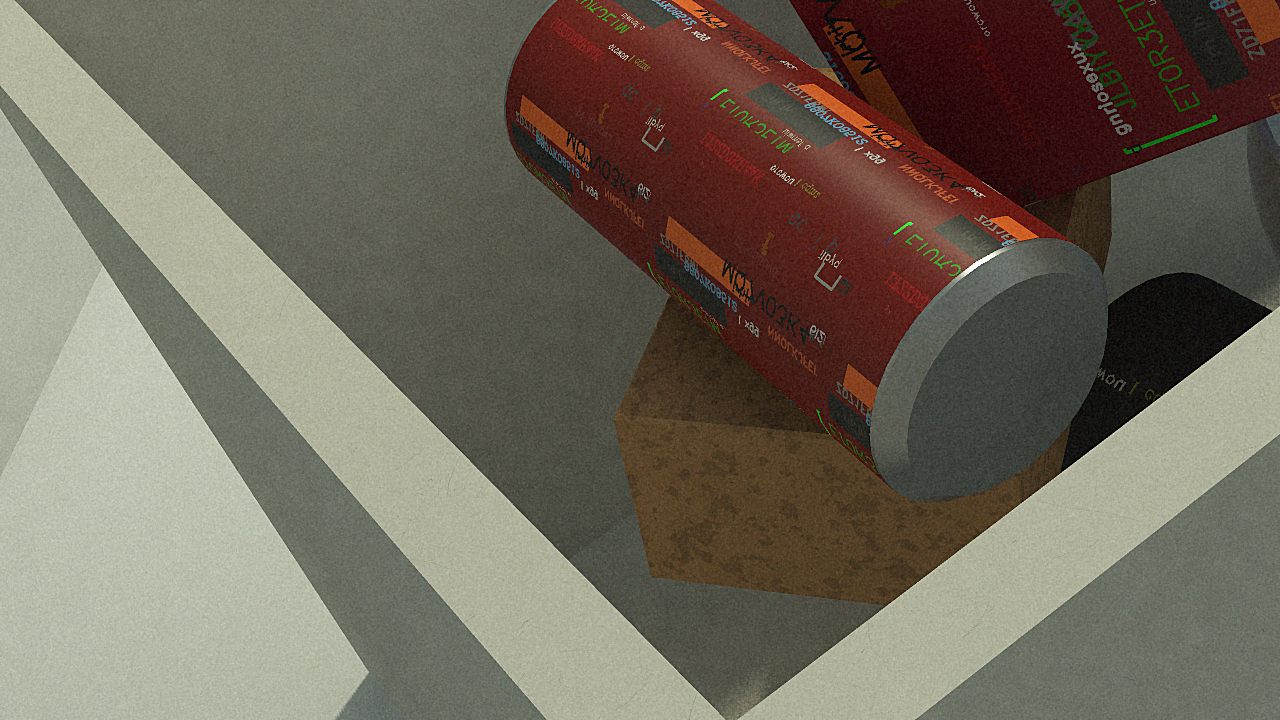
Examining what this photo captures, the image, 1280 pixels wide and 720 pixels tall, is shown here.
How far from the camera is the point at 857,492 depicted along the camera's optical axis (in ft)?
1.255

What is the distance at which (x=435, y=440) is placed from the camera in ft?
0.816

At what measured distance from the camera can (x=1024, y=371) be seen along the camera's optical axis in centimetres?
33.9

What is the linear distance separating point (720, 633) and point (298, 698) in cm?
12.5

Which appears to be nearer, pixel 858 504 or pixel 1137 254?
pixel 858 504

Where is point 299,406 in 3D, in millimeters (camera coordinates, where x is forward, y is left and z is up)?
(264, 46, -6)

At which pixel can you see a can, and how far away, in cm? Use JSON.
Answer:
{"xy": [814, 238], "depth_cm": 34.2}

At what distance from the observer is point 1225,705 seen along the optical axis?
218 mm

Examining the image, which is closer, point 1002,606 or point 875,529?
point 1002,606

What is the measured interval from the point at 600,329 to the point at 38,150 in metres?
0.170

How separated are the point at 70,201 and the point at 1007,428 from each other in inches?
7.81

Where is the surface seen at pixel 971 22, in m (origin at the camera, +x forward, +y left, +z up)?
(0.382, -0.064, 0.066)

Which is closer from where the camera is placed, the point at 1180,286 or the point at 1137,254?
the point at 1180,286

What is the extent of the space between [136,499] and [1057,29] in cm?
37.9

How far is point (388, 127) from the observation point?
1.517ft

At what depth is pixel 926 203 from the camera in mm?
337

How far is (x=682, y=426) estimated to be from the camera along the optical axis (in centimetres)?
38.5

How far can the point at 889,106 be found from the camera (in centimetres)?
40.0
